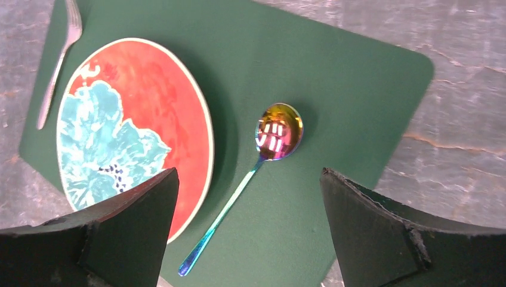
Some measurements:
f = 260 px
the iridescent spoon at x=280, y=128 left-right relation to gripper ... right
fingertip-to-placemat at x=264, y=57 distance (cm) ... 12.8
